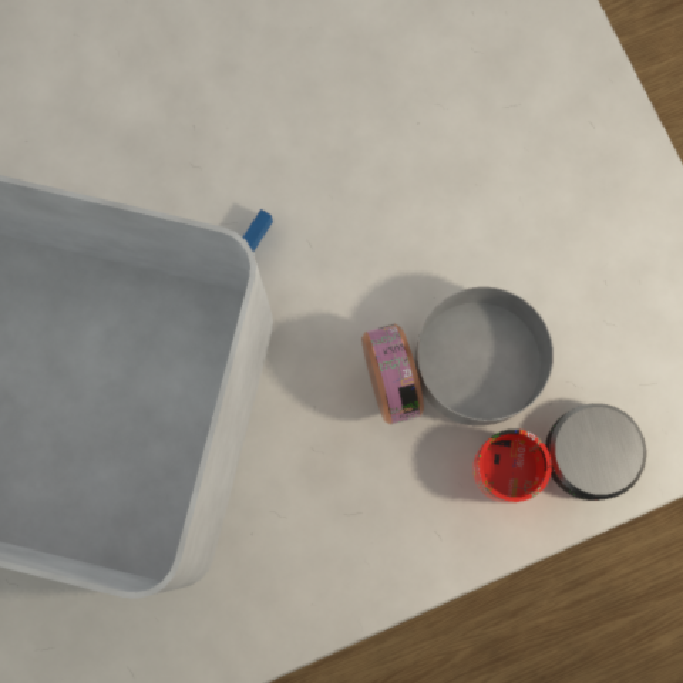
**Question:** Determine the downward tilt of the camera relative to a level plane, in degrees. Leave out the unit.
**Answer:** 79

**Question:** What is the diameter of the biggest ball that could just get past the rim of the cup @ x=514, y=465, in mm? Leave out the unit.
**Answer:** 55

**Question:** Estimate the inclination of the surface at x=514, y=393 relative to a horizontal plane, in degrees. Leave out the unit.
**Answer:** 0

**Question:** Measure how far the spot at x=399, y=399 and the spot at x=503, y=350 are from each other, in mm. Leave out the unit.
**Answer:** 133

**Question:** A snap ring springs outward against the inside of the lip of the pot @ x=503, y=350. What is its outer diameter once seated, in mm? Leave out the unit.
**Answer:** 116

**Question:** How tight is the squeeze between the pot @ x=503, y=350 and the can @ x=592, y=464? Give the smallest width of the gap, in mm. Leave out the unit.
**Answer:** 29

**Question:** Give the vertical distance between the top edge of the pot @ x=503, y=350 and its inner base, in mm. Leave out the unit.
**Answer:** 52

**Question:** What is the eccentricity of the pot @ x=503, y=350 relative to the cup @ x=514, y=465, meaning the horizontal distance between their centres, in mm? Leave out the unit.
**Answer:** 100

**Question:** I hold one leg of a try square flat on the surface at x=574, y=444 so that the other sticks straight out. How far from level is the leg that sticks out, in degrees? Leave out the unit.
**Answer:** 90

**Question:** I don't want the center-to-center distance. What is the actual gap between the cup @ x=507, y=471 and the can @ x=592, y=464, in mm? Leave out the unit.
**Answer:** 5

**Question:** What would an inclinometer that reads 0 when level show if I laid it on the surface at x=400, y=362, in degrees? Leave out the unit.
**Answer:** 4

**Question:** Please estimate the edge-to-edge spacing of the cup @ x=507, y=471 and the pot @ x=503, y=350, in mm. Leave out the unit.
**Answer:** 9

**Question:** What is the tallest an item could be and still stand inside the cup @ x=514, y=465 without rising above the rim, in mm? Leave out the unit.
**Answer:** 46

